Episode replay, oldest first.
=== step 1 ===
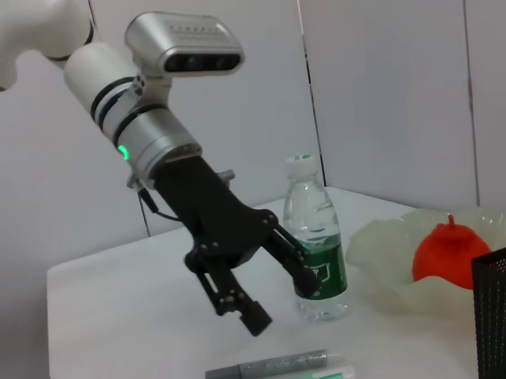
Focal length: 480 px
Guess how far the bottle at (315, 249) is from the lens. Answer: Approximately 19 inches.
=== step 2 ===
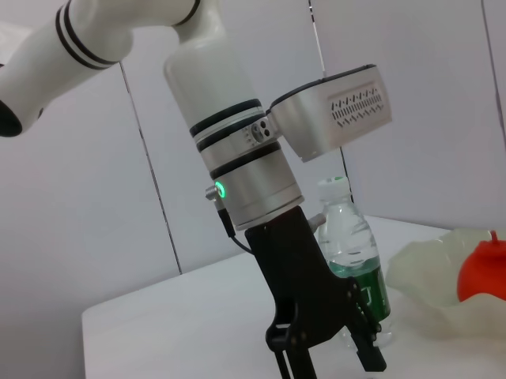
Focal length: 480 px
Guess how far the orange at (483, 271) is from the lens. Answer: Approximately 19 inches.
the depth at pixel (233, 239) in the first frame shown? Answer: Approximately 15 inches.
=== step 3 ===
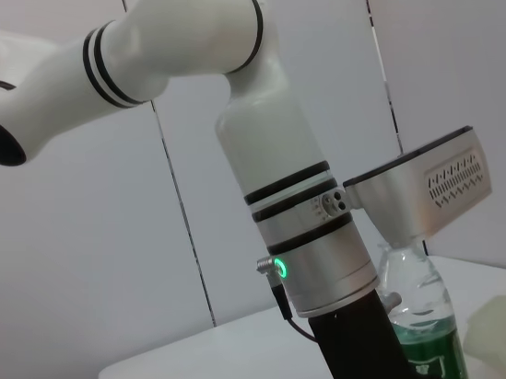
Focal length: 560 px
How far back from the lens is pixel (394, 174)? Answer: Approximately 13 inches.
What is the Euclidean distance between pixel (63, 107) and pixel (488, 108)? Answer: Approximately 23 inches.
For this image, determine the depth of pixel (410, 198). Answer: Approximately 13 inches.
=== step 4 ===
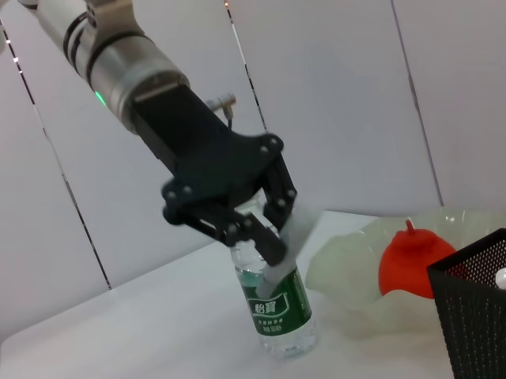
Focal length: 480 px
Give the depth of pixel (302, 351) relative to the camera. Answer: Approximately 18 inches.
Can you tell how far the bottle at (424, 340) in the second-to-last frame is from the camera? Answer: Approximately 17 inches.
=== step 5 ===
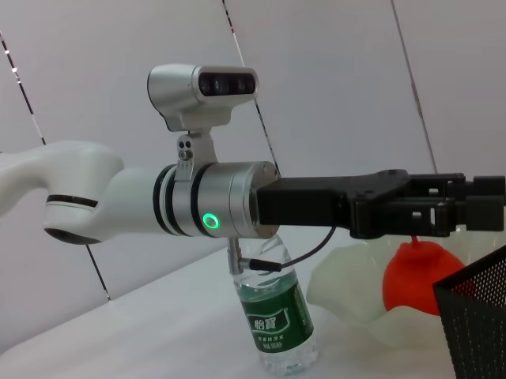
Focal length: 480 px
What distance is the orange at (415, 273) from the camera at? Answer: Approximately 18 inches.
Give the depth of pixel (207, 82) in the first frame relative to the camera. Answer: Approximately 37 inches.
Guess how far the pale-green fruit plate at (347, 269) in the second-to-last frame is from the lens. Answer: Approximately 22 inches.
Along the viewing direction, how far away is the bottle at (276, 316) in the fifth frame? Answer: Approximately 17 inches.
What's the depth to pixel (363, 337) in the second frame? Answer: Approximately 15 inches.
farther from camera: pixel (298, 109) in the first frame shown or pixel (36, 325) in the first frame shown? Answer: Pixel (298, 109) in the first frame shown.
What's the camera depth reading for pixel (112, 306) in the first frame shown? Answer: Approximately 26 inches.
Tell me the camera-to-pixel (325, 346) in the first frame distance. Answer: Approximately 19 inches.
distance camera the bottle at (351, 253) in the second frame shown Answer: Approximately 19 inches.
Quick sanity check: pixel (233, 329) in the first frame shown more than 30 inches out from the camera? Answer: No.
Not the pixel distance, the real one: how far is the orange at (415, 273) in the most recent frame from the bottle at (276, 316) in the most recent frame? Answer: Approximately 5 inches.
